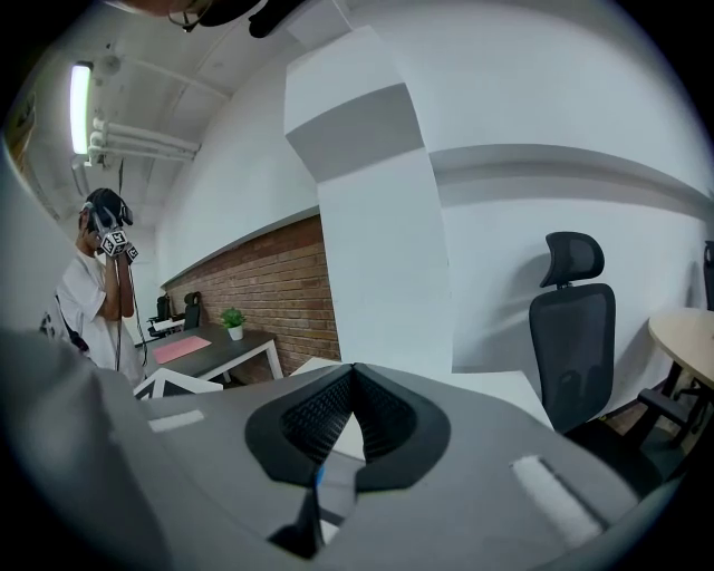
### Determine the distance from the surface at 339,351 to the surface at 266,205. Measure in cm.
Close to 89.3 cm.

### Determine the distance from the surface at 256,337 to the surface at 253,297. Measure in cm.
Close to 30.0 cm.

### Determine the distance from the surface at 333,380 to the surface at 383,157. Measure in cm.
Close to 60.7 cm.

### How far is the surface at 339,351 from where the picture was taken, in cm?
It's 91.4 cm away.

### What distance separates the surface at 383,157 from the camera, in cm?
The surface at 383,157 sits about 46.7 cm away.

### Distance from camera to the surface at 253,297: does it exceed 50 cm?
Yep

